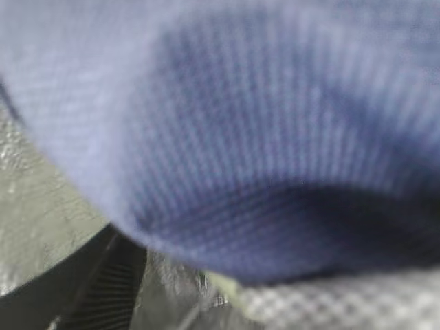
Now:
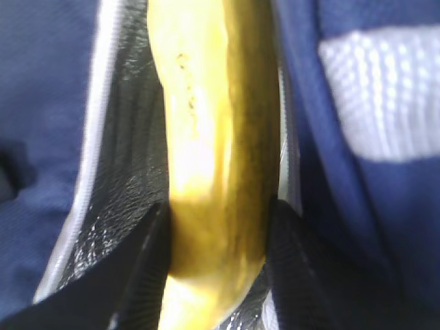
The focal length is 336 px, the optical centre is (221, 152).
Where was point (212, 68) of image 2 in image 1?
out of view
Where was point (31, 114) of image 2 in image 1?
out of view
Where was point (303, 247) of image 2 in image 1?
on the gripper
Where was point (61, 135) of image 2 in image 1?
out of view
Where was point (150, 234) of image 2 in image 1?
on the gripper
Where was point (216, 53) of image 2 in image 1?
out of view
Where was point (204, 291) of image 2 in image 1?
out of view
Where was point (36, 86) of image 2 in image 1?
out of view
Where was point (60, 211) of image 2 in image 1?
out of view
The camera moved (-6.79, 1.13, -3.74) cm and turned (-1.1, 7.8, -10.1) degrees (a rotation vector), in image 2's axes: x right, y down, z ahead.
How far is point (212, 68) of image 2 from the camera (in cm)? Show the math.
Same point in image 1: out of view, so can't triangulate
Depth ≈ 9.0 cm
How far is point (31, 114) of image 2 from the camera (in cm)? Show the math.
Same point in image 1: out of view, so can't triangulate
Depth ≈ 11.5 cm
